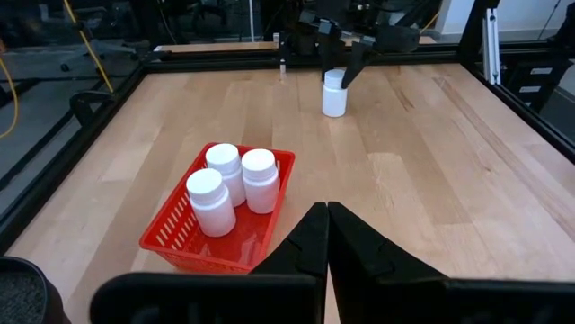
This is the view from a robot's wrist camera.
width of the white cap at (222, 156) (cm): 3.4
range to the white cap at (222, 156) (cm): 32.4
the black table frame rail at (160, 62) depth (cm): 67.2
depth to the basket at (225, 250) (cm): 31.6
